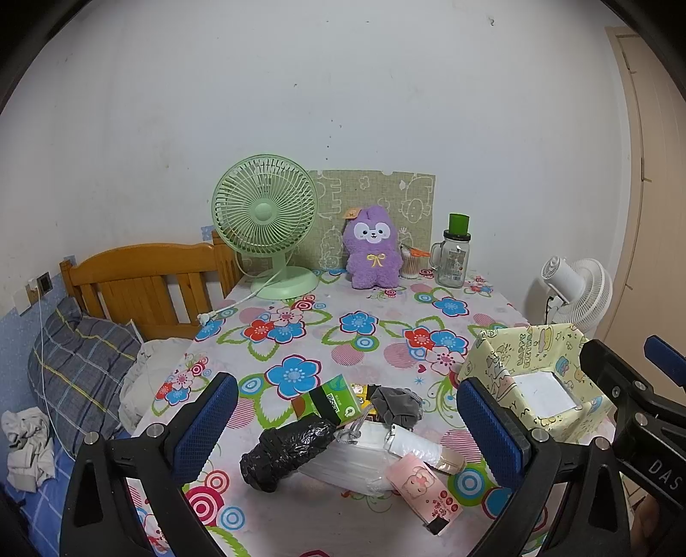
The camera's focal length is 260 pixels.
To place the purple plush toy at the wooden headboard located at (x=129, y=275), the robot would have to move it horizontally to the left in the image.
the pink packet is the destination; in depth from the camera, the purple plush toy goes closer
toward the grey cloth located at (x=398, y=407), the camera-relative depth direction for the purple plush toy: closer
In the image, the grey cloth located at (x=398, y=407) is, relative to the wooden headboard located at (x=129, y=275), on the right.
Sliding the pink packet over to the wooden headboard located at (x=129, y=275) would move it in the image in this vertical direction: up.
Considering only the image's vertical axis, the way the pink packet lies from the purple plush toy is down.
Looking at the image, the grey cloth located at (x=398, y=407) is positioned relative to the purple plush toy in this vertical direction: down.
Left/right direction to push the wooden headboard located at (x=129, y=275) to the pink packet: right.
